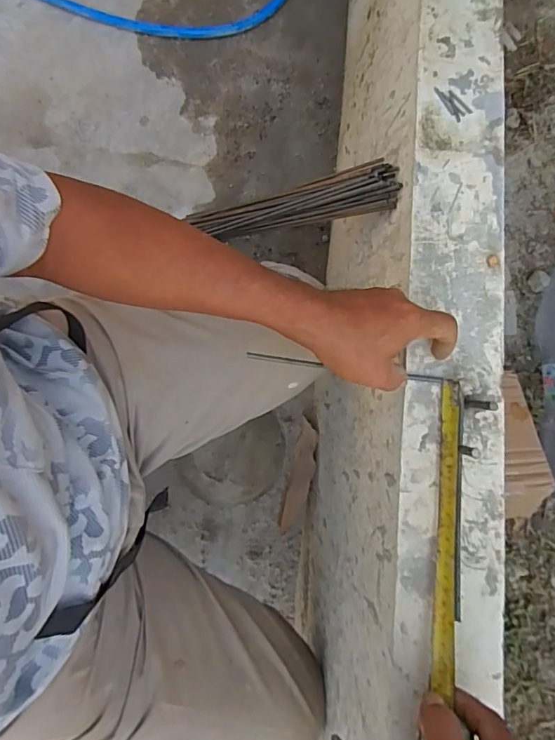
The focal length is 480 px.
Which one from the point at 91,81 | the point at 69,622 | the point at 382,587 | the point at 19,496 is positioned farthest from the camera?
the point at 91,81

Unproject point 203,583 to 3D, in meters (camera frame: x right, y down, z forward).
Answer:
(-0.088, 0.230, 0.618)

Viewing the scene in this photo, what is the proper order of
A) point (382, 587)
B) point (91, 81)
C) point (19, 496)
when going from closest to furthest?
point (19, 496), point (382, 587), point (91, 81)

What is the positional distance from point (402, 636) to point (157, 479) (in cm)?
46.7

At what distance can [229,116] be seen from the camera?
32.05 inches

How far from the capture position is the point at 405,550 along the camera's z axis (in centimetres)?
47.8

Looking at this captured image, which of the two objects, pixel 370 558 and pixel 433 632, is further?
pixel 370 558

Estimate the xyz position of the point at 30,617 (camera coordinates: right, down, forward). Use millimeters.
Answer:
(-165, 154, 354)

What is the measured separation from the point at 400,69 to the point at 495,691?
2.058 ft

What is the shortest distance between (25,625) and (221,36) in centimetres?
90.9

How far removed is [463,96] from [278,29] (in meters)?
0.523

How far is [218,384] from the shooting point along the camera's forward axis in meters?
0.569

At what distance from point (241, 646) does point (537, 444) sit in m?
0.457

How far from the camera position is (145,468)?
59.1cm

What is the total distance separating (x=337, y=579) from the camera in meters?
0.649

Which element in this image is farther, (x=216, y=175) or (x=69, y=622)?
(x=216, y=175)

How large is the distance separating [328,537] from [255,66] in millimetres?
795

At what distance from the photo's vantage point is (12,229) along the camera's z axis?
0.303 m

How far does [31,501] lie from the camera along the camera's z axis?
33.1cm

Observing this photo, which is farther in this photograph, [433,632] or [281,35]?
[281,35]

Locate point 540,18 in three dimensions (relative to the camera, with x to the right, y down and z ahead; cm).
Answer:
(50.4, -68.0, 82.8)

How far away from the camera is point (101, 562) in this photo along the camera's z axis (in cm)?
45.5

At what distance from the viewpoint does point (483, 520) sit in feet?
1.590
